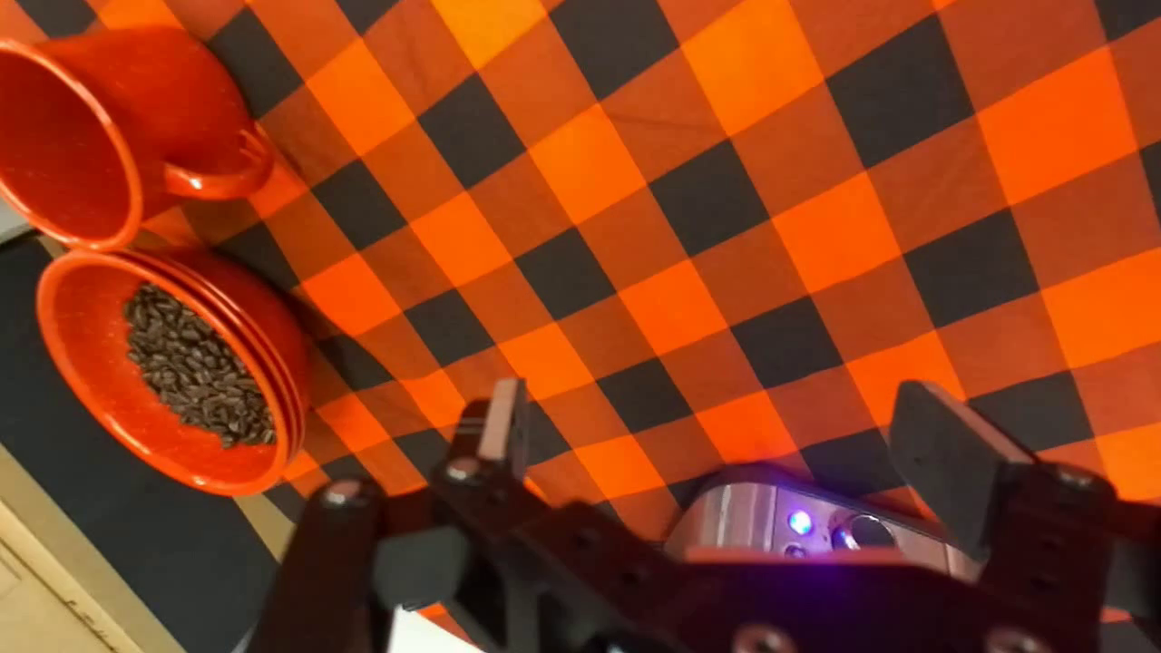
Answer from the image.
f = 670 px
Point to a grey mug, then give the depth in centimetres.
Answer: I can't find the grey mug in this picture.
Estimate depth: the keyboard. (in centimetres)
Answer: I don't see the keyboard anywhere in the frame.
Do you have the red bowl in sight?
Answer: Yep
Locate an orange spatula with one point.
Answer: There isn't an orange spatula in this view.
